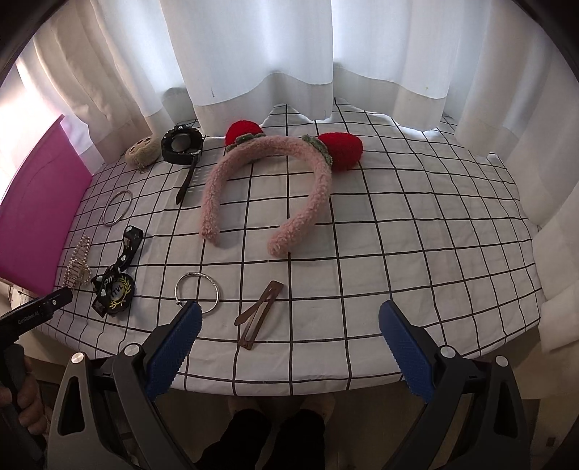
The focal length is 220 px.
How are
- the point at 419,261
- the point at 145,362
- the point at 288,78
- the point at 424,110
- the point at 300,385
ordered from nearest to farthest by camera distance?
the point at 145,362 < the point at 300,385 < the point at 419,261 < the point at 424,110 < the point at 288,78

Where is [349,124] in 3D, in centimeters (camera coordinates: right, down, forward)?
(9.6, -19.8, 31.4)

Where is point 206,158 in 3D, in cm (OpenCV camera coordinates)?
(-12.9, -13.4, 30.7)

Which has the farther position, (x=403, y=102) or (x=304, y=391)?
(x=403, y=102)

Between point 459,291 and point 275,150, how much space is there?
0.275 meters

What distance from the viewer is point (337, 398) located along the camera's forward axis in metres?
0.716

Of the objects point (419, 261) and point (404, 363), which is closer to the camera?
point (404, 363)

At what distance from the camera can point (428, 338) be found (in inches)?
2.86

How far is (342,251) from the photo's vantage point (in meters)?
0.217

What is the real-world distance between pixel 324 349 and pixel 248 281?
9.6cm

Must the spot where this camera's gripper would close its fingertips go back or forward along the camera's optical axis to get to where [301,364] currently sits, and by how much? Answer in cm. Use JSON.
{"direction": "forward", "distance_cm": 3.5}

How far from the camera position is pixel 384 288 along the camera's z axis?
0.196m

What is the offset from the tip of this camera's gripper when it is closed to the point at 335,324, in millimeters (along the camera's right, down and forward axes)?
(39, 32, 56)

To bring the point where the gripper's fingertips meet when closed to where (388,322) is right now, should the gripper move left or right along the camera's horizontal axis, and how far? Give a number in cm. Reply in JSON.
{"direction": "right", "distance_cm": 4.7}

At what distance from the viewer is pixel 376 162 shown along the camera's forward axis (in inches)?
10.60

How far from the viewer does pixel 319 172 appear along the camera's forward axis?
22.3cm

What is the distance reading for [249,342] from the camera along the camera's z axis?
0.595 ft

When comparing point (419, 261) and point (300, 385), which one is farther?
point (419, 261)

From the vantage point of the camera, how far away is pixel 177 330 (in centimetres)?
8.2

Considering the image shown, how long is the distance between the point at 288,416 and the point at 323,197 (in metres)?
0.877

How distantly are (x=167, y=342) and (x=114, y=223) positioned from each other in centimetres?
31.0

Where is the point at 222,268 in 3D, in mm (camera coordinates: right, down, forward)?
(-69, 23, 221)

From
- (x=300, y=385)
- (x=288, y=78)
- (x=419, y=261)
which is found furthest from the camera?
(x=288, y=78)

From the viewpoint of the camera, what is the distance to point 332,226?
0.231 metres

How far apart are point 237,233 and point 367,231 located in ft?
0.454

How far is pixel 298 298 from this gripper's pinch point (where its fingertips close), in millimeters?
72

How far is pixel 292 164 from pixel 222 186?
9.5 cm
